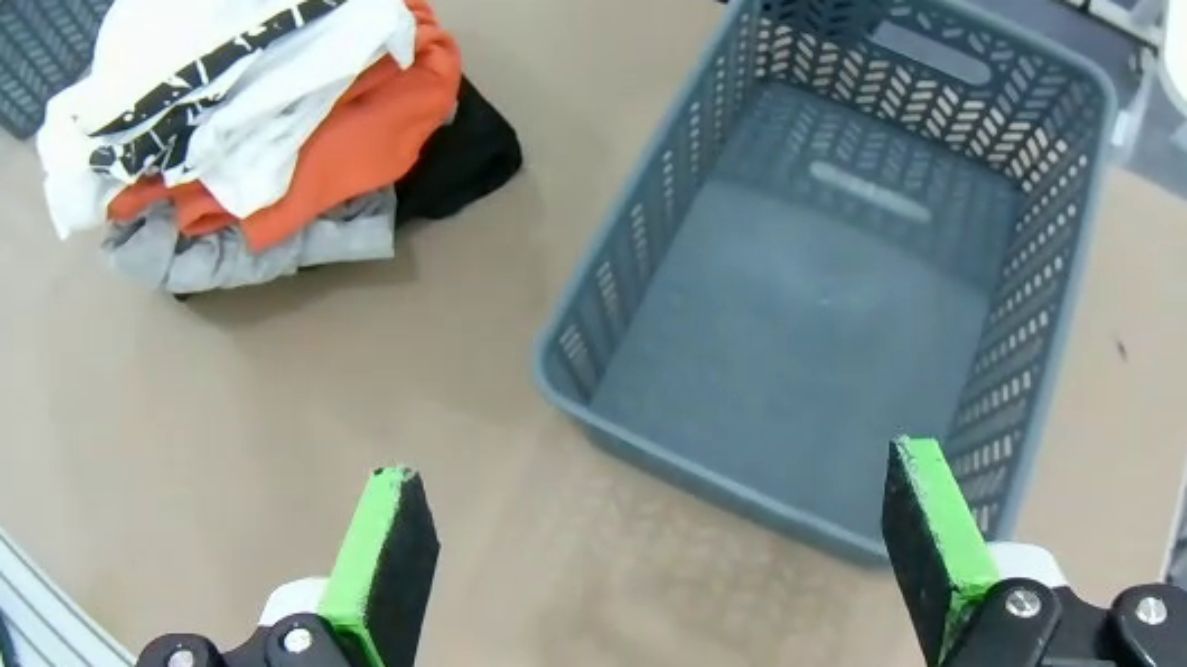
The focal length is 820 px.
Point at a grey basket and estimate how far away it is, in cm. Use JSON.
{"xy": [832, 267], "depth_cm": 50.2}
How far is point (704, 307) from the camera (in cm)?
48.7
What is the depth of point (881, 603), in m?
0.42
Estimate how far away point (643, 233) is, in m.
0.43
